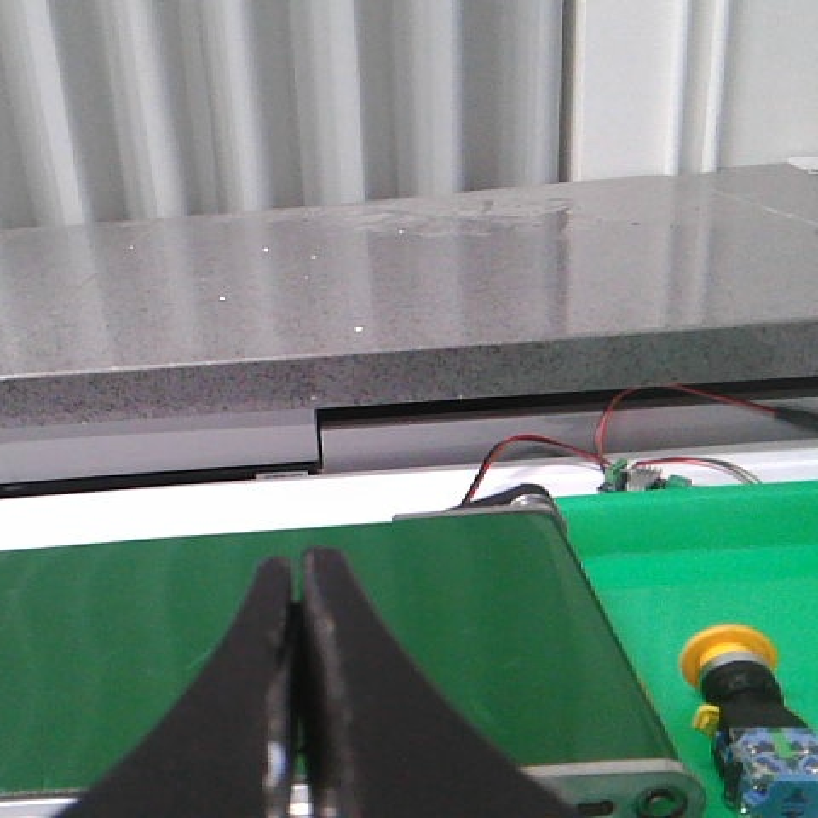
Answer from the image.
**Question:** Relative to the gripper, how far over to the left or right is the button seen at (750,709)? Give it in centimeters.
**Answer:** 17.2cm right

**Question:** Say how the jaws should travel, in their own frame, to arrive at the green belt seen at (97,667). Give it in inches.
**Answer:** 3.1in left / 5.6in down / 6.6in forward

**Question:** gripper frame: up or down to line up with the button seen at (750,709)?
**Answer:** down

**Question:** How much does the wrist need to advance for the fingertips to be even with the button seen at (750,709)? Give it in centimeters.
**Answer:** 16.6cm

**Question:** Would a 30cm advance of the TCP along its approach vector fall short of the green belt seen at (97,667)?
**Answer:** nope

